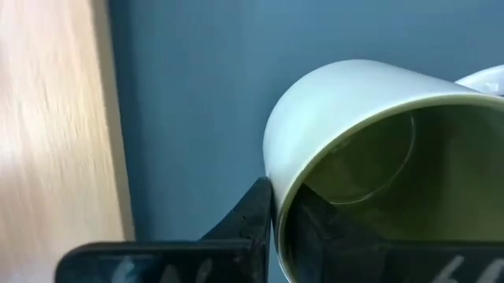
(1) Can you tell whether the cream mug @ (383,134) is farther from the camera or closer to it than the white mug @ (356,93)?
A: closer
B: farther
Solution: B
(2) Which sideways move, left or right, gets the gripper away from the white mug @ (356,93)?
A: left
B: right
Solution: A
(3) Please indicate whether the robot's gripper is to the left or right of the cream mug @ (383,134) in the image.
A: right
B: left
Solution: B
